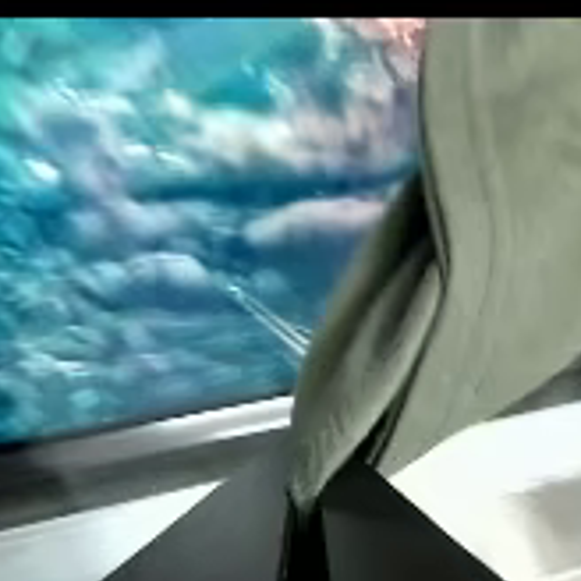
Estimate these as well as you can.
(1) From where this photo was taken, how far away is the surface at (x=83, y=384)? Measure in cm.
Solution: 32.7cm
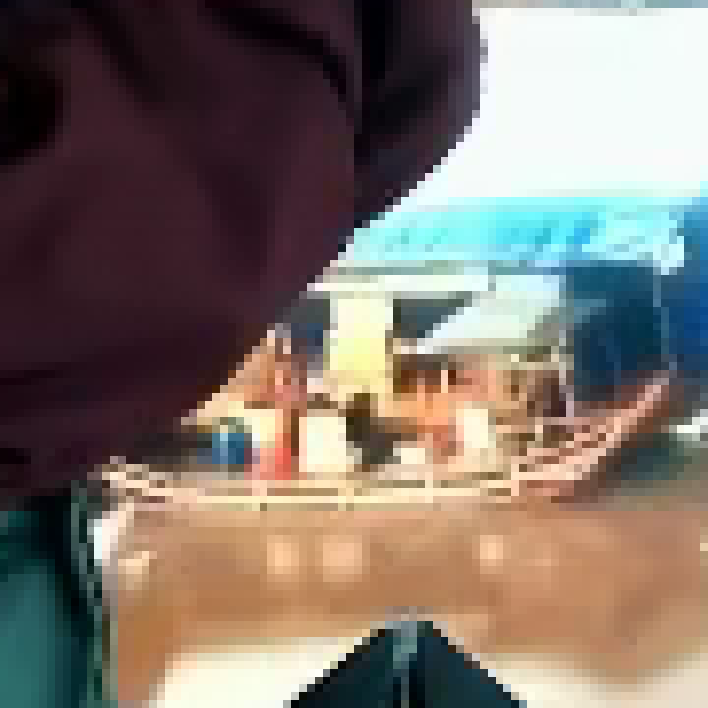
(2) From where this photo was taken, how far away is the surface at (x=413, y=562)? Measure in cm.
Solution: 46.4cm
